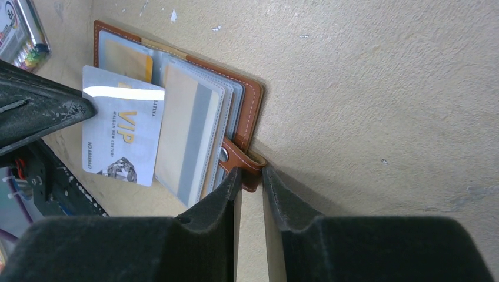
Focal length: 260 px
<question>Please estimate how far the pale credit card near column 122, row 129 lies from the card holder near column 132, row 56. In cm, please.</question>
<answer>approx. 5.2 centimeters</answer>
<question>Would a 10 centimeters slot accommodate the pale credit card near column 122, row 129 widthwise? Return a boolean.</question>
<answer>true</answer>
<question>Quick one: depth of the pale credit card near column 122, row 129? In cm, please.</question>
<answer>approx. 18.3 centimeters</answer>
